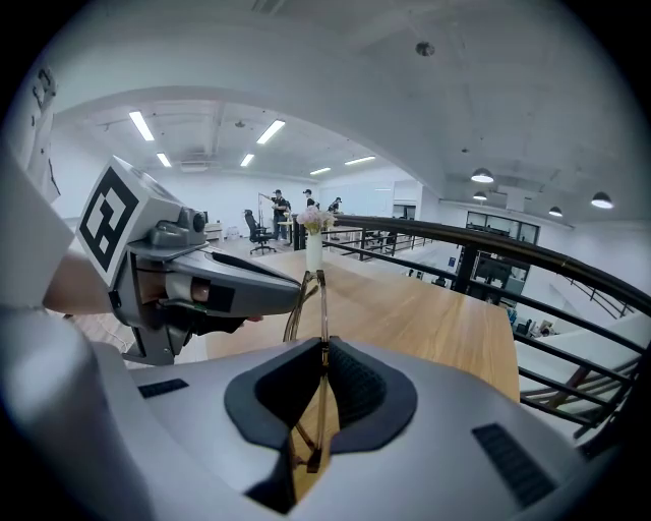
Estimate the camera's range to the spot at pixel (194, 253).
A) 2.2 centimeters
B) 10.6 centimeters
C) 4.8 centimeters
B
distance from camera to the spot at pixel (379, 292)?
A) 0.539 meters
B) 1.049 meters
A
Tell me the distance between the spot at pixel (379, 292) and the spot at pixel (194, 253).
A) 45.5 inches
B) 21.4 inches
B
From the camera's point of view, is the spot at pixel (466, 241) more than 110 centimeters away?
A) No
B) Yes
A
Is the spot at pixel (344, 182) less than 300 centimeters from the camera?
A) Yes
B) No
B
